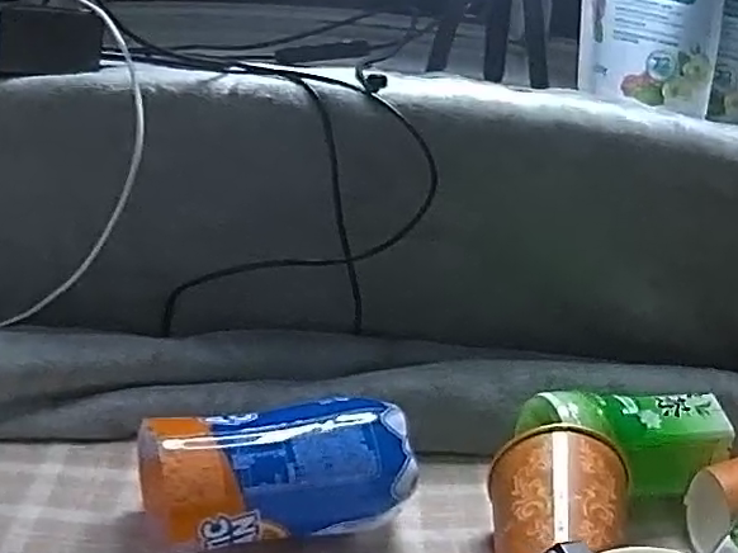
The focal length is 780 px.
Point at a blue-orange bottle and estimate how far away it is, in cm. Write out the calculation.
Location: (274, 486)
Opposite edges: (270, 409), (285, 540)
Size in the image = sqrt((285 - 270)^2 + (540 - 409)^2) = 132 px
True size: about 6.0 cm
Distance = focal length * true size / size in the image = 780 * 6.0 / 132 = 35.5 cm
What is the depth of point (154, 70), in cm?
42.0
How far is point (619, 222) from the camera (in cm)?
42.4
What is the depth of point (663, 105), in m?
0.50
